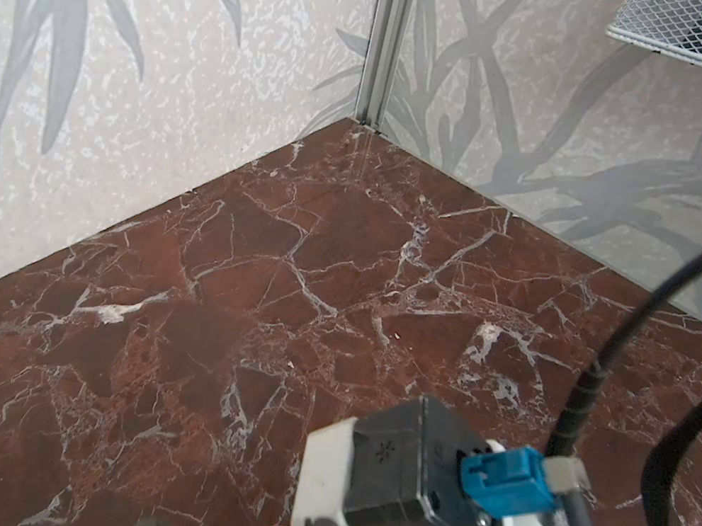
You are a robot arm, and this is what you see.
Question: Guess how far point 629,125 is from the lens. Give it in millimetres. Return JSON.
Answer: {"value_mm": 593}

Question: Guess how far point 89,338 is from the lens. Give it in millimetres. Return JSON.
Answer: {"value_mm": 370}

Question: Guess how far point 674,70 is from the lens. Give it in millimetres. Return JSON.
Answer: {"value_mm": 552}

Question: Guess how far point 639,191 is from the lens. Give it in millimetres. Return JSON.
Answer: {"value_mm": 614}

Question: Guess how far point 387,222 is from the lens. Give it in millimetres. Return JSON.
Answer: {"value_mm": 562}

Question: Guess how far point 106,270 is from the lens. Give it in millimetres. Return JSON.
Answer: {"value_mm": 425}

